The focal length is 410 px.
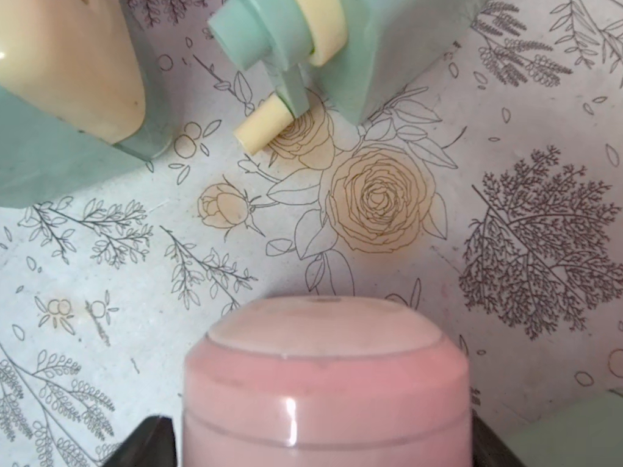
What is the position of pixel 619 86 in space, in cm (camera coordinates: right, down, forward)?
(11.4, -5.1, 15.1)

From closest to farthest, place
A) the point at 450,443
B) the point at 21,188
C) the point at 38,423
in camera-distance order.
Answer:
1. the point at 450,443
2. the point at 21,188
3. the point at 38,423

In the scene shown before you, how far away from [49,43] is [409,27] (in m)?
0.078

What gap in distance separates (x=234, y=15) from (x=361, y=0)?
0.096ft

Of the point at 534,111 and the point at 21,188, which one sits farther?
the point at 534,111

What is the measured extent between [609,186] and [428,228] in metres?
0.067

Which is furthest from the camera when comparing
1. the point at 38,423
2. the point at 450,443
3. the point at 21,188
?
the point at 38,423

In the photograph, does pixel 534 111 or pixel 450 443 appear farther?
pixel 534 111

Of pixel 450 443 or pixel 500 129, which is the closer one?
pixel 450 443

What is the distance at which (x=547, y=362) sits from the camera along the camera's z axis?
0.147 meters

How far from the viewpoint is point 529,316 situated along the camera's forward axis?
148 millimetres

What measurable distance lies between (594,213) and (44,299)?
20.3 centimetres

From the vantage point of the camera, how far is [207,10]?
0.513 ft

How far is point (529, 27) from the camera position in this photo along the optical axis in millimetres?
153

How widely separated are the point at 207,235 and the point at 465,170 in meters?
0.098

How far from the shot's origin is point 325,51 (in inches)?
3.72

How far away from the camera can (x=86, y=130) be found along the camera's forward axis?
4.22 inches

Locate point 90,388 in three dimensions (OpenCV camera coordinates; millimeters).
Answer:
(-80, 52, 150)

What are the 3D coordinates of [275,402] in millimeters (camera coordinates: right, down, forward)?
(-6, 25, 68)

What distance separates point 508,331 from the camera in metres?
0.148

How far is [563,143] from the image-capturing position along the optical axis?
0.151 meters

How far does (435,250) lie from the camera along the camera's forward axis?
0.150 m

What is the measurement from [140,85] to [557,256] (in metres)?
0.150
